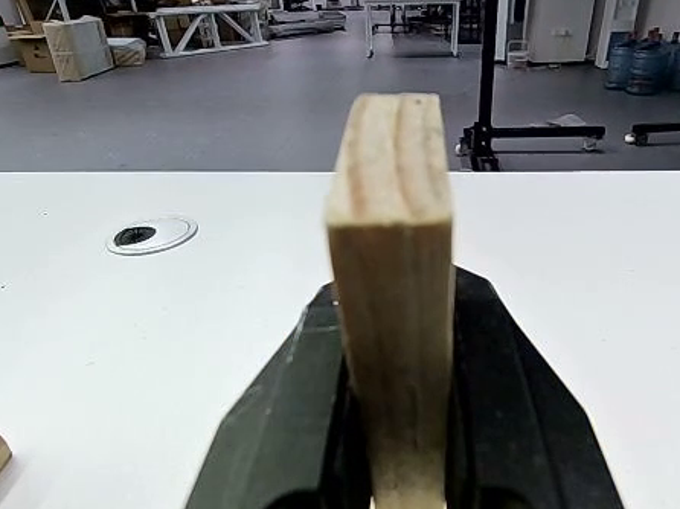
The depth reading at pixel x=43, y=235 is 34.3 cm.
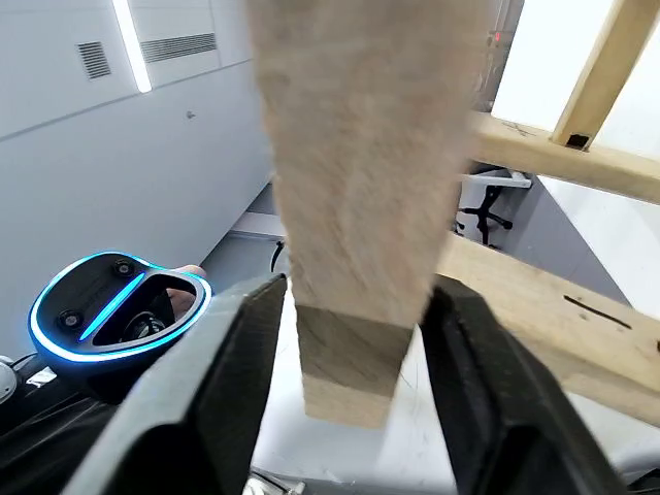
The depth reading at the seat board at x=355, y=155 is 6.3 cm.
